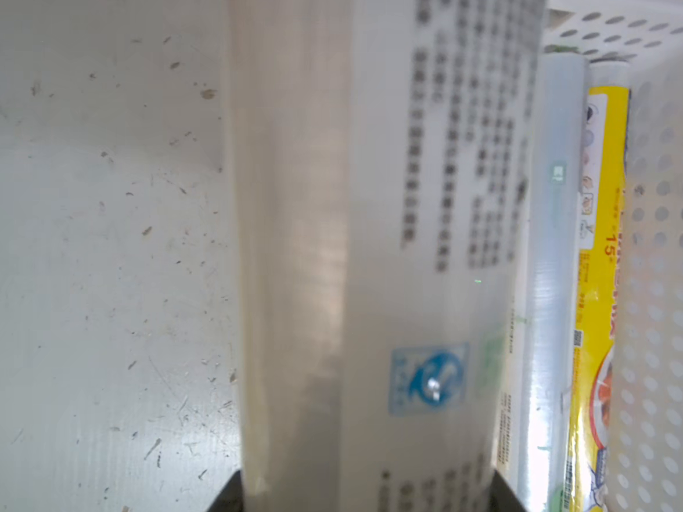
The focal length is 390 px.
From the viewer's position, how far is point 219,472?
0.237m

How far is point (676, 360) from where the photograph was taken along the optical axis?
223mm

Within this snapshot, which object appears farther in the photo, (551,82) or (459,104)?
(551,82)

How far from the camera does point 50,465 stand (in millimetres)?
218

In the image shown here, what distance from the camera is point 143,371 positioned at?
0.735 feet

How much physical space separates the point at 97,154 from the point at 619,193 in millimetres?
306

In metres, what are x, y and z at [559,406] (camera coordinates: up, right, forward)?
(-0.088, 0.137, 0.232)

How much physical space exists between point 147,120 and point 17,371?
14.0 cm

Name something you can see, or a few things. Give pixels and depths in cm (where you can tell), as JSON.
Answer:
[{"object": "silvery-clear plastic wrap roll", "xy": [352, 193]}, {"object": "basket", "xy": [665, 283], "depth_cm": 22.8}]

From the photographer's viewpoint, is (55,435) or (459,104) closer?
(459,104)

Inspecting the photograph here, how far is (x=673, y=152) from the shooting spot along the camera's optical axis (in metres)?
0.224

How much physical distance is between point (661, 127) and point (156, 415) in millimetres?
343

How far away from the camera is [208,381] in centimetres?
23.2

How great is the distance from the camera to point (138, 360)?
0.223 meters

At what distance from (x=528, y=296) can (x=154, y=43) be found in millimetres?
247

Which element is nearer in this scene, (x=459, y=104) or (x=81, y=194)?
(x=459, y=104)

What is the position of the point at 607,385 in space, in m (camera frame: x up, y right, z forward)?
(-0.081, 0.177, 0.245)

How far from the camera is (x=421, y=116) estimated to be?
0.047 metres
